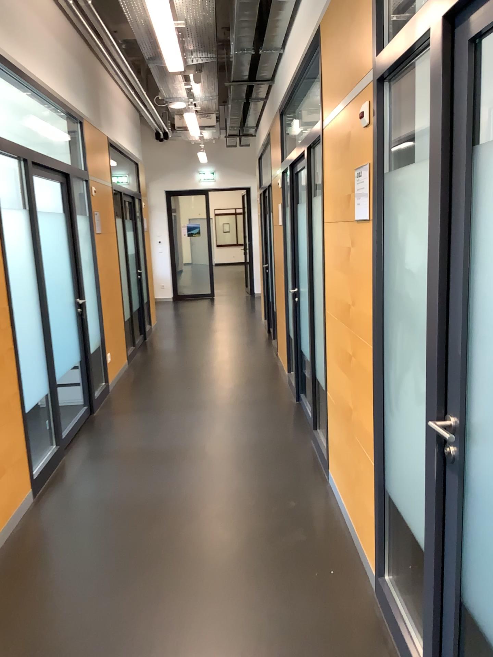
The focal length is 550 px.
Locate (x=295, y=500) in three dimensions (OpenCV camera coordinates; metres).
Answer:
(0.28, 1.02, 3.13)

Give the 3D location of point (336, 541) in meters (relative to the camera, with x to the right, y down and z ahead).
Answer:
(0.45, 1.09, 2.70)

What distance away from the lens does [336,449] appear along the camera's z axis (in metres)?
3.09

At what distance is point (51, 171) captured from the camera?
13.3 ft

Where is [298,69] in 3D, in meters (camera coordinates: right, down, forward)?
(0.38, -1.85, 4.01)

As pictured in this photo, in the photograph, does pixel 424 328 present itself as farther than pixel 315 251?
No

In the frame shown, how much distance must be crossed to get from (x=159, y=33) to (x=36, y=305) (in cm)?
210

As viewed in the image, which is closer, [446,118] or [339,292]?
[446,118]

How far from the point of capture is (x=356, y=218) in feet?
7.59

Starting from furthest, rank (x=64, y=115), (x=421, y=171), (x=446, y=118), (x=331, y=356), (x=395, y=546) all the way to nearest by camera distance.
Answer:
1. (x=64, y=115)
2. (x=331, y=356)
3. (x=395, y=546)
4. (x=421, y=171)
5. (x=446, y=118)

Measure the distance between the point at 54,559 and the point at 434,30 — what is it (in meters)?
2.69

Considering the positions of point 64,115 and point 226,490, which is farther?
point 64,115

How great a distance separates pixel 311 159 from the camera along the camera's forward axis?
4109mm

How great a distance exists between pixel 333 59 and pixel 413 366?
5.12ft

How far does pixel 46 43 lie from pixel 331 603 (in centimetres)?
406

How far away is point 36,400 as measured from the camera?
333cm

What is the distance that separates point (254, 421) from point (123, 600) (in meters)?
2.21

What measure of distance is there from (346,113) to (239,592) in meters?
2.17

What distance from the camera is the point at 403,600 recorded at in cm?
193

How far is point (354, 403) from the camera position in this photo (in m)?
2.57

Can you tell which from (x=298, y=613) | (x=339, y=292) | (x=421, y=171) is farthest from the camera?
(x=339, y=292)

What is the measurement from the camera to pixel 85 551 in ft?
8.92

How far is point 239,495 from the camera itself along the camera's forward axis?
3219mm
